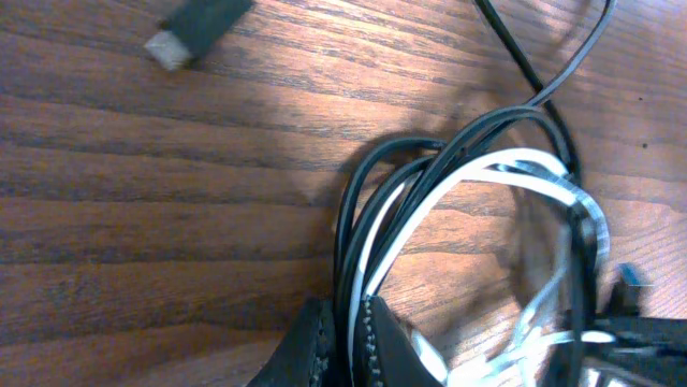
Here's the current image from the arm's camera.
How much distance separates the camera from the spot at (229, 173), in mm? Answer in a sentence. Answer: The spot at (229, 173) lies at roughly 89mm from the camera.
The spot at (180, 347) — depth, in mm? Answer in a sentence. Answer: The distance from the camera to the spot at (180, 347) is 82mm.
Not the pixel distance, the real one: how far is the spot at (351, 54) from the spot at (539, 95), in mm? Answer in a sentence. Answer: From the spot at (351, 54) to the spot at (539, 95) it is 94mm.
